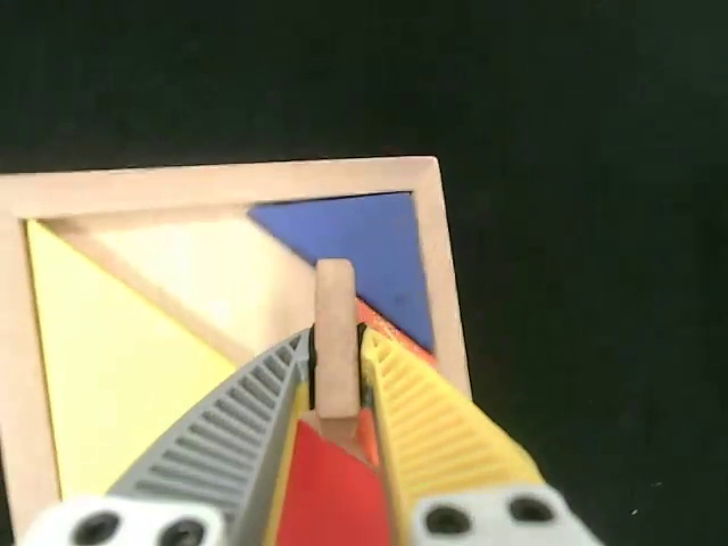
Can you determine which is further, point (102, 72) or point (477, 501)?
point (102, 72)

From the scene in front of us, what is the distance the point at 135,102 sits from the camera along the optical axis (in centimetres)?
14.0

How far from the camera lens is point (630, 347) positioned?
0.20 meters

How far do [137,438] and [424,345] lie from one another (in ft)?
0.28

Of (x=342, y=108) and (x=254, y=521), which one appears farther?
(x=342, y=108)

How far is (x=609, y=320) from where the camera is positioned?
0.20m

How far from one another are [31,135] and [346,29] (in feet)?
0.32

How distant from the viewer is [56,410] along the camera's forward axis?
0.12 meters

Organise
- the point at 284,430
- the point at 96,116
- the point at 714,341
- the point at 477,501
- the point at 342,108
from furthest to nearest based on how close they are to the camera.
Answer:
the point at 714,341, the point at 342,108, the point at 96,116, the point at 284,430, the point at 477,501

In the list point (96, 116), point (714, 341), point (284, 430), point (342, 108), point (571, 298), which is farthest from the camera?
point (714, 341)

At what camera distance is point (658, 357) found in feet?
0.68

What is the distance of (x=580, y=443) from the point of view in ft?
0.62

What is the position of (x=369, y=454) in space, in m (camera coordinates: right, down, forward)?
(0.005, 0.054, 0.149)

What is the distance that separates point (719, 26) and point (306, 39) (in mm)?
208

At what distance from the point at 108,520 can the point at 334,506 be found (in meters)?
0.09

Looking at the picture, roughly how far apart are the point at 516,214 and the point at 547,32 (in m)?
0.07

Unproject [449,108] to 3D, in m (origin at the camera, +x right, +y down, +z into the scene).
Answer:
(0.034, -0.054, 0.179)

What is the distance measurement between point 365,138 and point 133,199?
0.07 metres

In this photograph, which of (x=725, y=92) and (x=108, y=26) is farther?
(x=725, y=92)

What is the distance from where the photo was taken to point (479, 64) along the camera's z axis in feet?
0.61

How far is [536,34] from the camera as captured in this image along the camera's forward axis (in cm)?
19.6

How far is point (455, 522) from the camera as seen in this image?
74 millimetres

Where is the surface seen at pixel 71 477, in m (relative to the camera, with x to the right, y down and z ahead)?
(-0.066, 0.050, 0.122)
